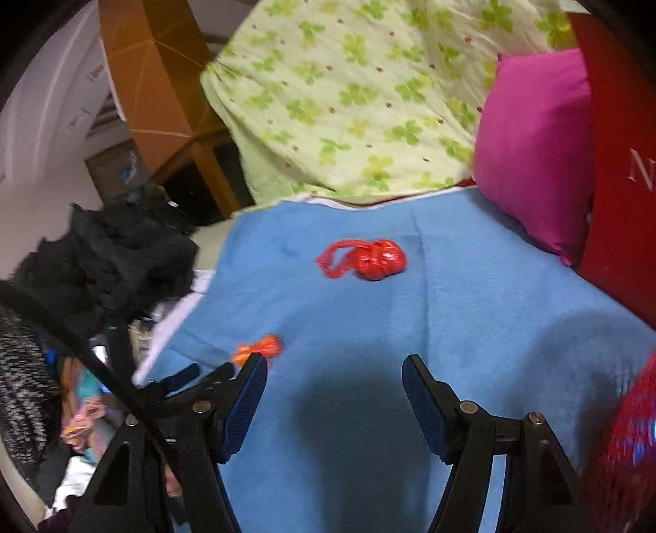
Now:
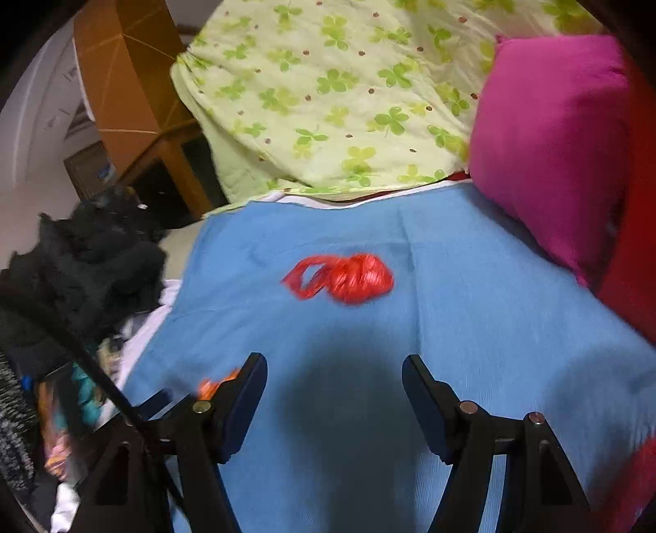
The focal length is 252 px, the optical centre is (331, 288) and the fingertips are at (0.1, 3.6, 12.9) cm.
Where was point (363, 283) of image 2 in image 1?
[383, 262]
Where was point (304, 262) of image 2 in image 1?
[334, 246]
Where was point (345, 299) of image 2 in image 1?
[368, 275]
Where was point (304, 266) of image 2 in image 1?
[334, 249]
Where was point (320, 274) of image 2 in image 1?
[347, 255]
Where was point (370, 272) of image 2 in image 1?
[389, 254]
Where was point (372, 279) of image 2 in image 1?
[390, 259]
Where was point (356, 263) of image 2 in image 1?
[377, 246]
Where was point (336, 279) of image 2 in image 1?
[362, 259]
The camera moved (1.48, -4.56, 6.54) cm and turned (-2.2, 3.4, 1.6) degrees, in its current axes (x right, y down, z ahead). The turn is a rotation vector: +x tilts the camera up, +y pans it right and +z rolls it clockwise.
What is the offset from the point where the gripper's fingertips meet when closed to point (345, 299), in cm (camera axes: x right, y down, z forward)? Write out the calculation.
In image 1: (368, 275)
Lens distortion: small
With the camera's turn undone = (368, 275) rotated by (2.2, -3.4, -1.6) degrees = (352, 265)
Shift in y = 265 - 299 = -34 px
Pixels from centre = 265 - 288 = -23 px
Depth = (focal length * move down - pixels from centre * move ahead) / shift = (252 * (-4.56) - (-23) * 6.54) / (-34) = (-1149.12 - (-150.42)) / (-34) = -998.7 / (-34) = 29.4 cm
Right of the camera = (x - centre x) * depth / focal length = (345 - 331) * 29.4 / 252 = 1.6 cm
Down from the camera = (y - centre y) * depth / focal length = (299 - 288) * 29.4 / 252 = 1.3 cm
Offset = (right, down, depth) - fingertips = (1.6, 1.3, 29.4) - (0.1, 3.6, 12.9) = (1.5, -2.3, 16.5) cm
Would the fingertips close on that exact spot? no
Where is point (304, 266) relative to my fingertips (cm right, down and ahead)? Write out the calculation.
In image 1: (334, 249)
Lens distortion: small
With the camera's turn undone = (334, 249) rotated by (2.2, -3.4, -1.6) degrees = (318, 239)
Shift in y = 239 - 266 = -27 px
Pixels from centre = 239 - 288 = -49 px
Depth = (focal length * move down - pixels from centre * move ahead) / shift = (252 * (-4.56) - (-49) * 6.54) / (-27) = (-1149.12 - (-320.46)) / (-27) = -828.66 / (-27) = 30.7 cm
Right of the camera = (x - centre x) * depth / focal length = (304 - 331) * 30.7 / 252 = -3.3 cm
Down from the camera = (y - centre y) * depth / focal length = (266 - 288) * 30.7 / 252 = -2.7 cm
Offset = (right, down, depth) - fingertips = (-3.3, -2.7, 30.7) - (0.1, 3.6, 12.9) = (-3.4, -6.3, 17.8) cm
Would the fingertips close on that exact spot? no
